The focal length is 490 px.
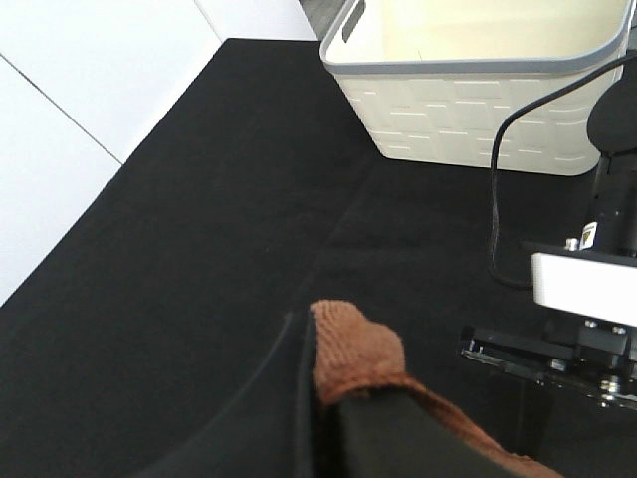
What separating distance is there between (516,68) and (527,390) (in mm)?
341

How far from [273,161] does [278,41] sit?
35.9 cm

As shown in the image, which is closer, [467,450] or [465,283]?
[467,450]

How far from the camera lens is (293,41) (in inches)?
42.24

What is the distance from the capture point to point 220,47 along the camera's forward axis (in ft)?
3.908

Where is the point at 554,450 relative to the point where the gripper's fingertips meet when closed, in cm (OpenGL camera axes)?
(23.1, -19.4, -36.0)

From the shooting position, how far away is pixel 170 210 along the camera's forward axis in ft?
3.054

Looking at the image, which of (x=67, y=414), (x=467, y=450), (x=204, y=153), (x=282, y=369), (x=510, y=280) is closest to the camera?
(x=467, y=450)

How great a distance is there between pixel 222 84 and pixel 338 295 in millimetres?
634

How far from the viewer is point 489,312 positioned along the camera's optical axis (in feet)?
1.902

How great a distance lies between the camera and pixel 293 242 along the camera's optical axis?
2.505ft

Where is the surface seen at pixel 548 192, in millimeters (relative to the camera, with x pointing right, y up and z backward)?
(296, 31, -631)

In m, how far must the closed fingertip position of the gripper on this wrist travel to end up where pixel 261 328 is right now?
0.600

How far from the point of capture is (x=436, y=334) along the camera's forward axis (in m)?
0.592

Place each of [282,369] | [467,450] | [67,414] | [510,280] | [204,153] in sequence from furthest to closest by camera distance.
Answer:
1. [204,153]
2. [67,414]
3. [510,280]
4. [282,369]
5. [467,450]

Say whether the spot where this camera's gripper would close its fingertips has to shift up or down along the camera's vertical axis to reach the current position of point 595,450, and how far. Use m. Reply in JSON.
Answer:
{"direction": "down", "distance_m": 0.188}

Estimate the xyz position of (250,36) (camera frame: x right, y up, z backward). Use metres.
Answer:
(-0.170, 0.466, -1.271)

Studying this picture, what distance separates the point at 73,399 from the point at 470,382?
603 mm

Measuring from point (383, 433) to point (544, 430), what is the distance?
1.674 feet

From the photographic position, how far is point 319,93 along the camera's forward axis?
93.8cm

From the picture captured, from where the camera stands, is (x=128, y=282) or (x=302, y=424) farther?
(x=128, y=282)

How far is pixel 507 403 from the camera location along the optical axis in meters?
0.520

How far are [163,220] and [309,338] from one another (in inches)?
34.34

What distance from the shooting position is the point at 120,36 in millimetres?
1020

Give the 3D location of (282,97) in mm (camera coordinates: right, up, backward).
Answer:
(-69, 241, -984)

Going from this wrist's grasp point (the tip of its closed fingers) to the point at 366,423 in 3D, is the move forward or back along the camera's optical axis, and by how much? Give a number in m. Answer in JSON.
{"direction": "back", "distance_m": 0.049}
